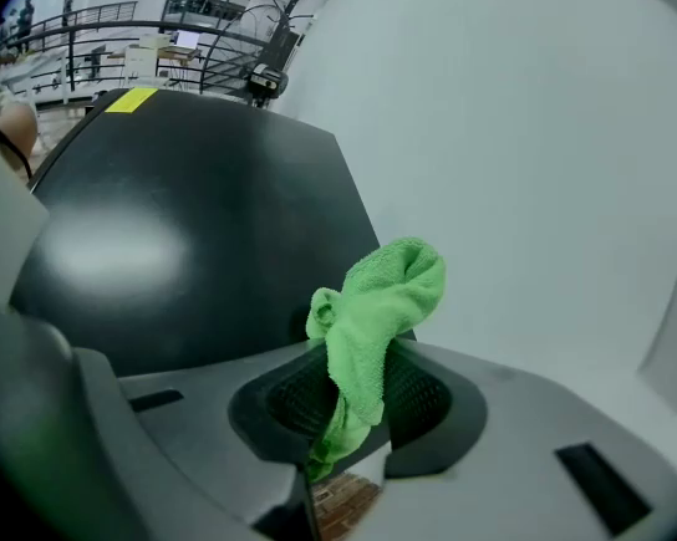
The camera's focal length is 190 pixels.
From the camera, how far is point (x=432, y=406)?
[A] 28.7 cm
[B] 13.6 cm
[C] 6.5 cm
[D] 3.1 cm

[C] 6.5 cm

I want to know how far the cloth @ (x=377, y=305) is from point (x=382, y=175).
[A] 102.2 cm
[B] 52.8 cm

[B] 52.8 cm

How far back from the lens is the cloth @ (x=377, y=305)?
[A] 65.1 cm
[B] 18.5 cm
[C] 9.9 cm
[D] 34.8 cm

[C] 9.9 cm

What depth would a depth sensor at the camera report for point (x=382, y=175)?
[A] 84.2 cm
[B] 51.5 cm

[B] 51.5 cm

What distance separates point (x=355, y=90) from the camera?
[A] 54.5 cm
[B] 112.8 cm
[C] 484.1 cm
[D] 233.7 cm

[A] 54.5 cm

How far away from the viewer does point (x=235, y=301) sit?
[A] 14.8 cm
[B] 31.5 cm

[A] 14.8 cm

